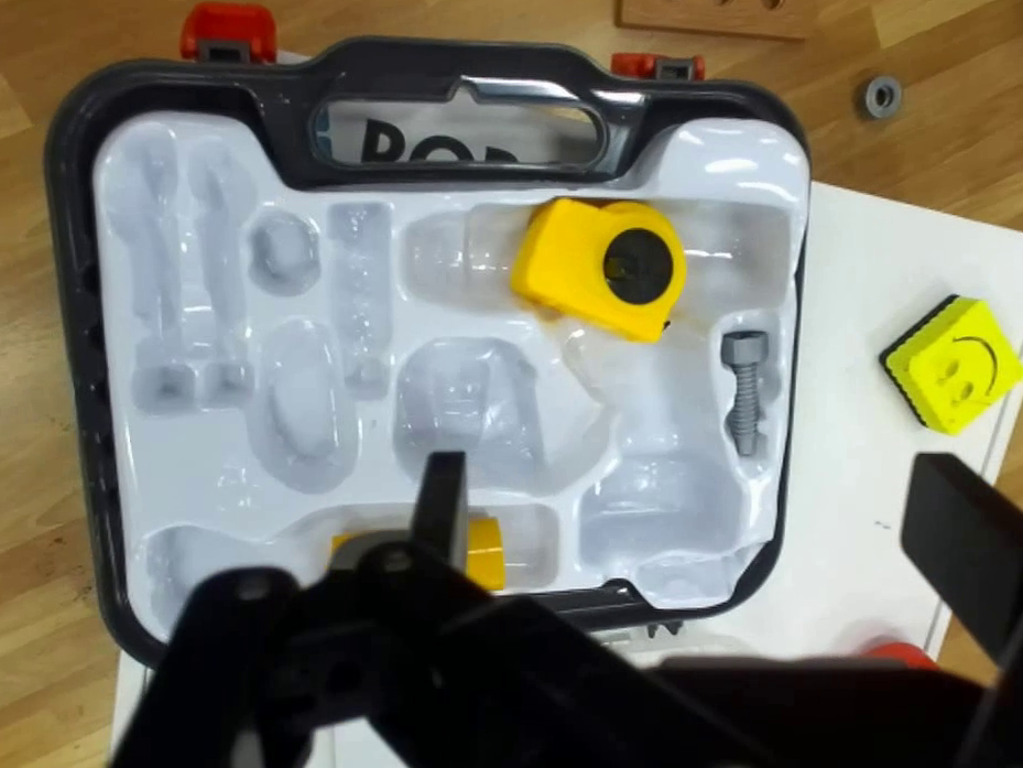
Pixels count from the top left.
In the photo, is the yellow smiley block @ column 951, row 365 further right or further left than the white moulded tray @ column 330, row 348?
right
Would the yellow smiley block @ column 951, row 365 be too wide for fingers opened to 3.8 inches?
no
